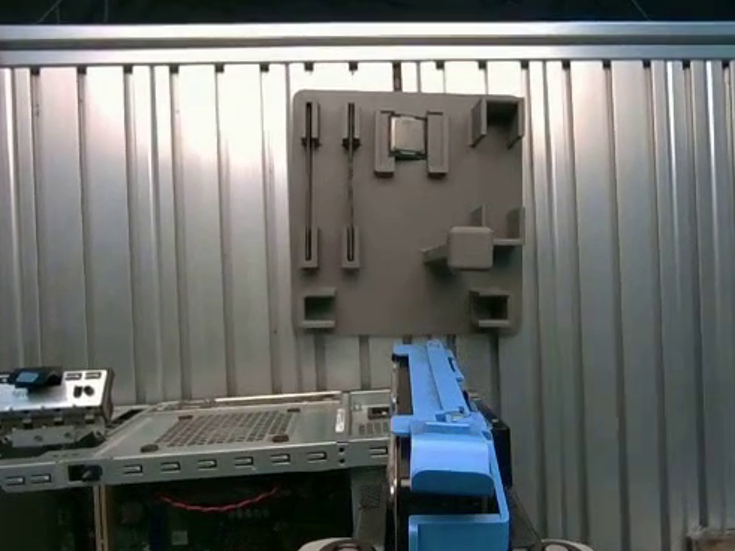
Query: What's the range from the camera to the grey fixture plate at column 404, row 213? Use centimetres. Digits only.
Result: 53.1
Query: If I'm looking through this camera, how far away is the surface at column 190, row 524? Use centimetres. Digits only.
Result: 51.3
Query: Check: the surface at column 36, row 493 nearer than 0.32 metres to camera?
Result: No
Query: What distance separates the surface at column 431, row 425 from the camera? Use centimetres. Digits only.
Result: 13.3
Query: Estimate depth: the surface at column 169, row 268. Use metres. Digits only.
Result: 0.536
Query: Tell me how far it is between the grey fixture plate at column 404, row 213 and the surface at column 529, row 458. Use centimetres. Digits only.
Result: 25.4
